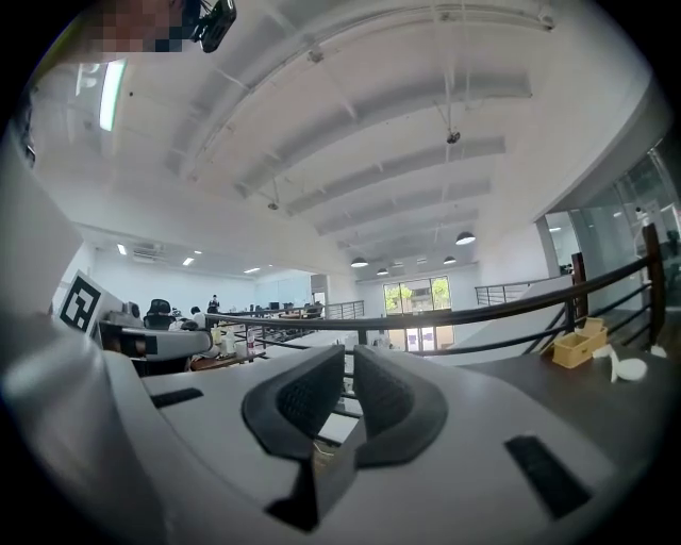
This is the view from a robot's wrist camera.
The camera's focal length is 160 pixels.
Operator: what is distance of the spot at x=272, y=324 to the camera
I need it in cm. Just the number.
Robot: 141.1
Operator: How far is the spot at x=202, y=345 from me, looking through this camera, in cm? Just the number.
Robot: 95.5
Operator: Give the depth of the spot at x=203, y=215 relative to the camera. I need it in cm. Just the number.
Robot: 251.8
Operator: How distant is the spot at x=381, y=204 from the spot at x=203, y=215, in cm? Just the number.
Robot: 451.0
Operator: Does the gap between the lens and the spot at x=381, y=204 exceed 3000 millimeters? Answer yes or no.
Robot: Yes.
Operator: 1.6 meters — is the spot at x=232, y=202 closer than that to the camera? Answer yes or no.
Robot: No.
